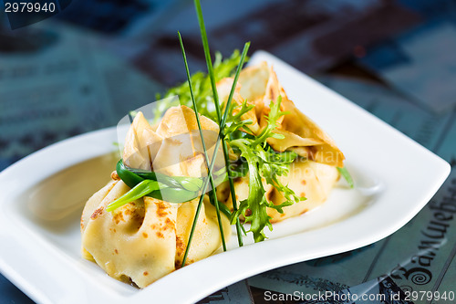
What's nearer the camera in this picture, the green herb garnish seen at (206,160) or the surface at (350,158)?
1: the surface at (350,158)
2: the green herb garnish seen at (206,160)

2

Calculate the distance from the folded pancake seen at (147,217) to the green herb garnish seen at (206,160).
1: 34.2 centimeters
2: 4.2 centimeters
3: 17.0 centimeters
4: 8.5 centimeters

2

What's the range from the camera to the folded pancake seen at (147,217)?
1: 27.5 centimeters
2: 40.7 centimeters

2

